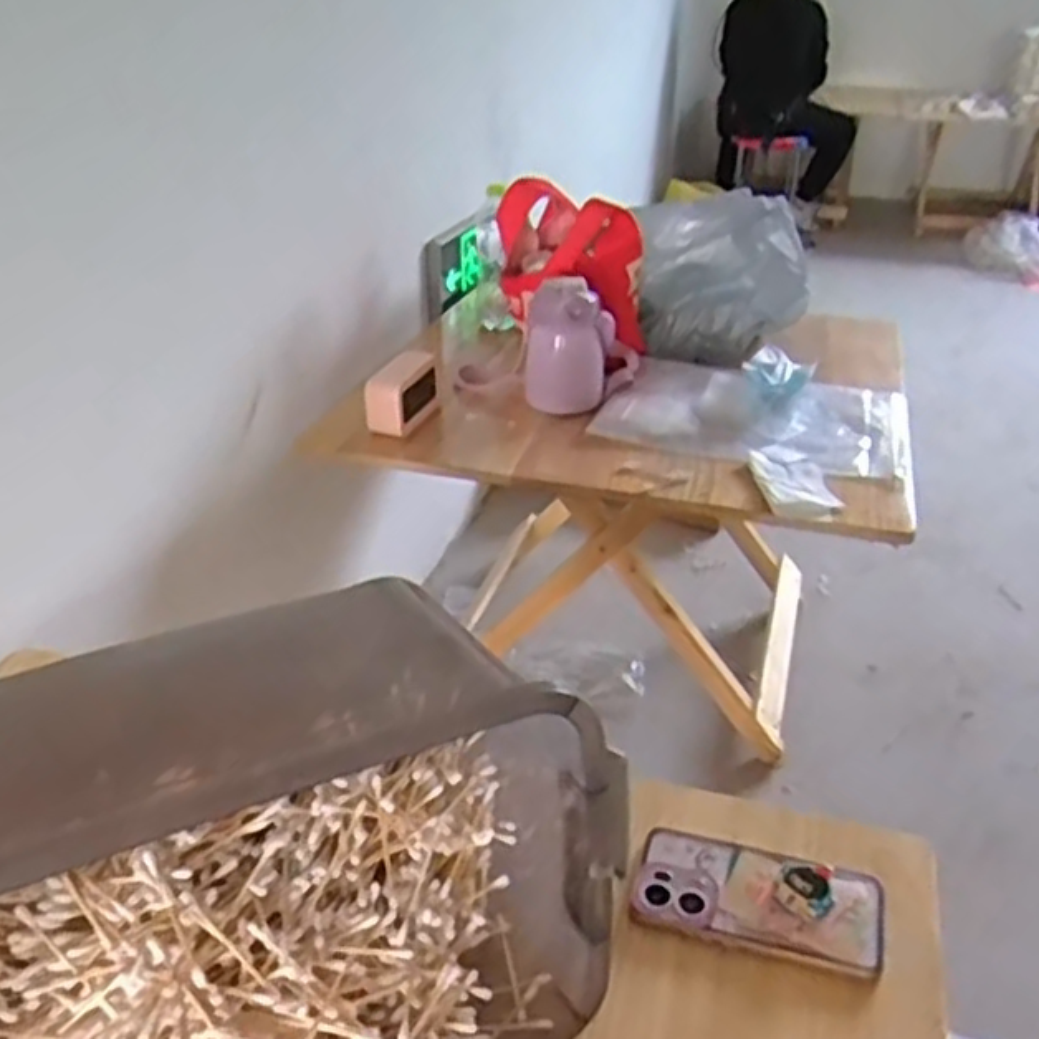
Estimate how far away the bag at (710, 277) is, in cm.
160.9
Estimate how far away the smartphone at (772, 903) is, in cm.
66.9
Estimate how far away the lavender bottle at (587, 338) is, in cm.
140.0
